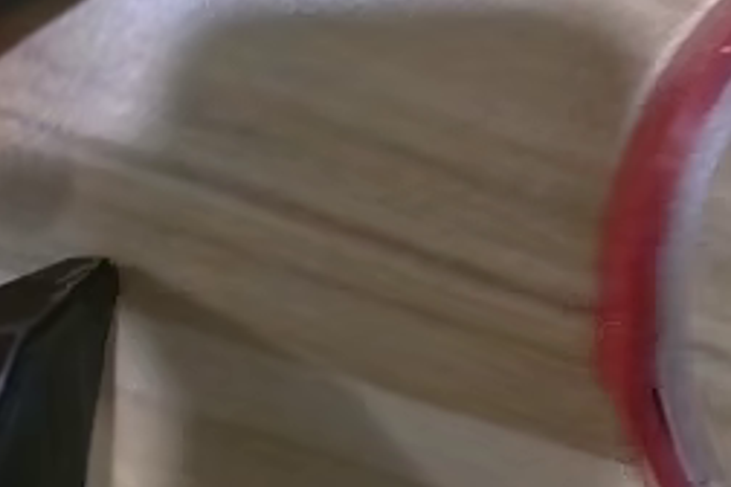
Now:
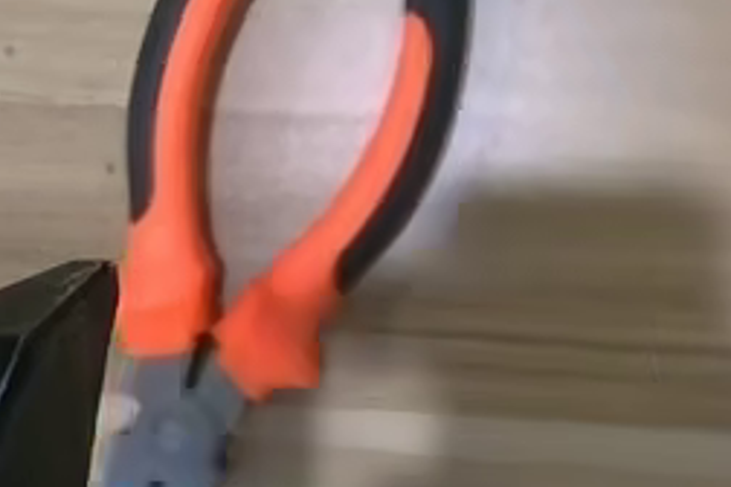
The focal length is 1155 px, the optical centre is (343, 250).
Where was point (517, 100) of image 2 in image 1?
out of view
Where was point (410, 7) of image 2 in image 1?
out of view
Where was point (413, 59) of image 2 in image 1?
out of view
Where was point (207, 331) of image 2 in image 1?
out of view
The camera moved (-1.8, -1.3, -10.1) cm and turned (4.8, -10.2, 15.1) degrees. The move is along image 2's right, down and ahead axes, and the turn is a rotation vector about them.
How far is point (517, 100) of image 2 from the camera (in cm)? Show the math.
In image 1: out of view, so can't triangulate
Depth by eye ~ 22.5 cm
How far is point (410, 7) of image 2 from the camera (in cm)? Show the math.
In image 1: out of view, so can't triangulate
Depth by eye ~ 21.6 cm
